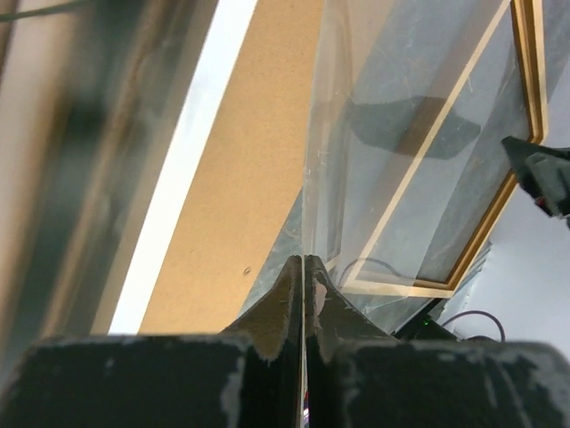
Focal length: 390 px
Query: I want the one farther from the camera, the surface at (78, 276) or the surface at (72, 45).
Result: the surface at (78, 276)
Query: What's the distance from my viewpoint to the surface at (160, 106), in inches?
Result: roughly 6.7 inches
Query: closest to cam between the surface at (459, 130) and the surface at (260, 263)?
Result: the surface at (260, 263)
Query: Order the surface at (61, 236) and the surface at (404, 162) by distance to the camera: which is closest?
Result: the surface at (61, 236)
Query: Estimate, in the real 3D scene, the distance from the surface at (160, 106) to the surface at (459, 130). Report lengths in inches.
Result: roughly 13.8 inches
